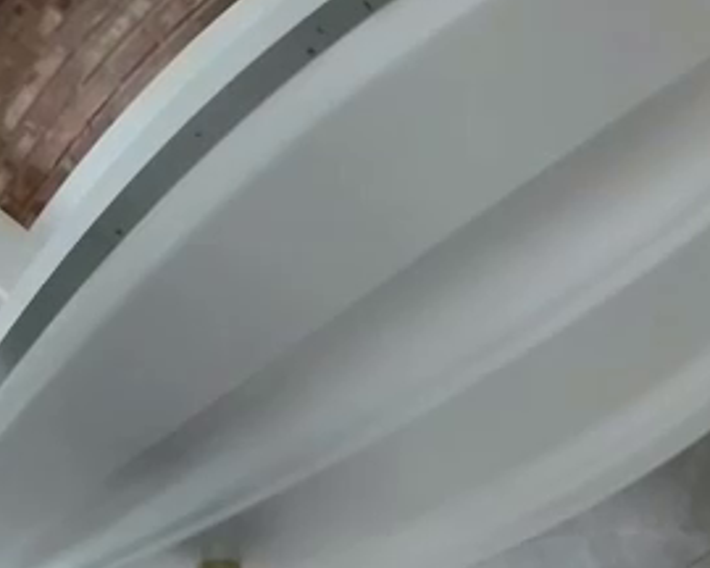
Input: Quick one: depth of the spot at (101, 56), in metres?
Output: 0.667 m.
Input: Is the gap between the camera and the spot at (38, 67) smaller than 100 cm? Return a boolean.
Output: True
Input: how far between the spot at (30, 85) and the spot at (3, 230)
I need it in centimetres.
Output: 30.7 cm.
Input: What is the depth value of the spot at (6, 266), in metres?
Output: 0.540 m.
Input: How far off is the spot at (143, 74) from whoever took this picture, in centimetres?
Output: 71.1 cm.
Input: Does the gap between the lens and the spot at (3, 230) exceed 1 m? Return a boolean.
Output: False
